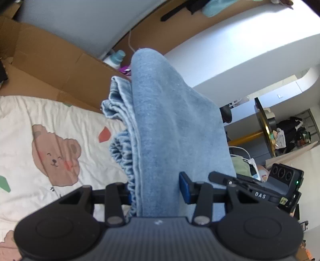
Between pixel 132,117 and pixel 83,94, the one that lies farther from the camera is pixel 83,94.
In this image, pixel 186,58 is behind pixel 146,201 by roughly 20 inches.
The range from the camera to pixel 67,130 is 17 inches.
Pixel 73,107 is at a depth of 19 inches.
Measured point to point, pixel 67,130 and pixel 146,201 are 18 inches apart.
Along the camera's viewing axis, pixel 240,64 is 17 inches out.
